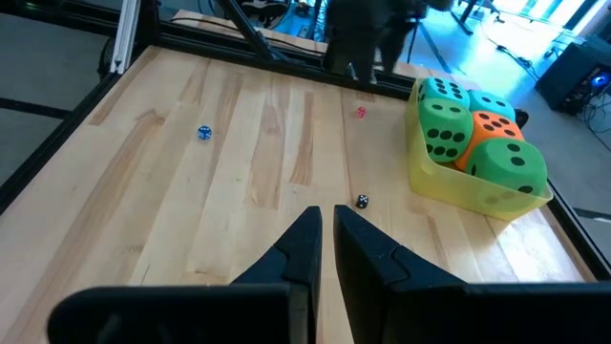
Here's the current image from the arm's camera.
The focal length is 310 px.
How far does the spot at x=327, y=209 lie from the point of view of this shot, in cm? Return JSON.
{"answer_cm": 40.5}
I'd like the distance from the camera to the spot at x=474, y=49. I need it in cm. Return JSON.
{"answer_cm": 381.1}
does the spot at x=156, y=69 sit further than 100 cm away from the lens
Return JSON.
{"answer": false}
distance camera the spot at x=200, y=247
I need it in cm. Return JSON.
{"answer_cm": 33.0}
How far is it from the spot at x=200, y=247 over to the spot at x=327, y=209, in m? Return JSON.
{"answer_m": 0.163}
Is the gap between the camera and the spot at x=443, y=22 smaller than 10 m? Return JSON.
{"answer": true}
